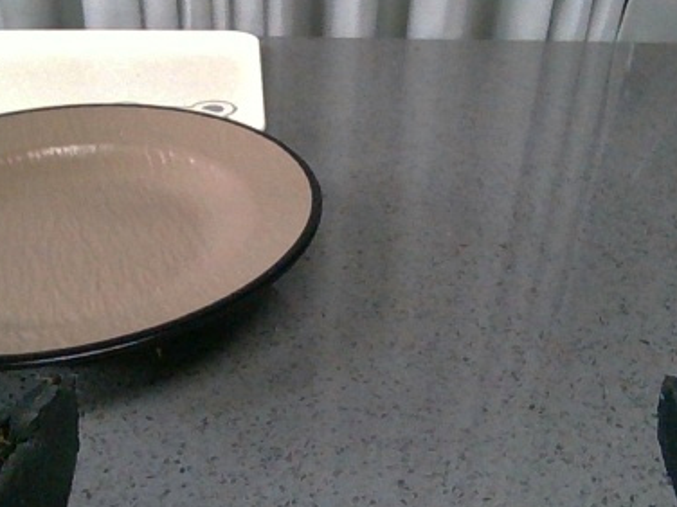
Q: I need to line up with the plate near 58,234. How far sideways (centimeters)? A rough figure will do. Format: JSON Use signs: + is right.
A: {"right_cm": -12}
Q: Along the approach direction, how far must the gripper still advance to reach the plate near 58,234 (centimeters)? A rough figure will do. Format: JSON
A: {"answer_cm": 22}
